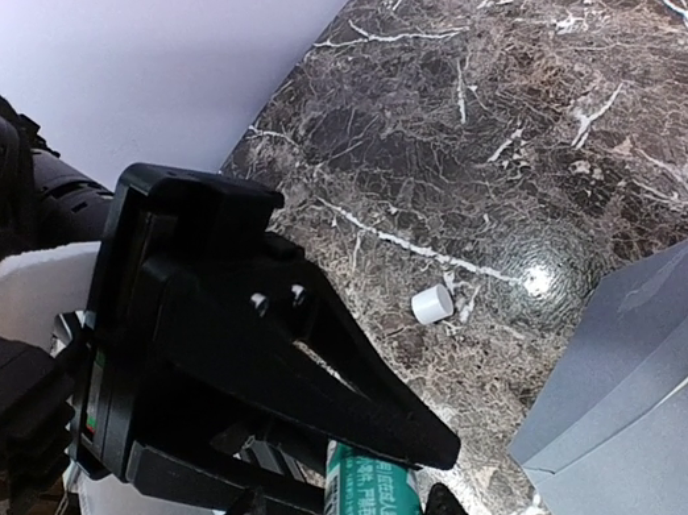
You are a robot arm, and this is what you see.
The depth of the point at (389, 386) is 0.120 m.
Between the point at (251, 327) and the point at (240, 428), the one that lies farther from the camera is the point at (240, 428).
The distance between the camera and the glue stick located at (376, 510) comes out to 0.082 m.
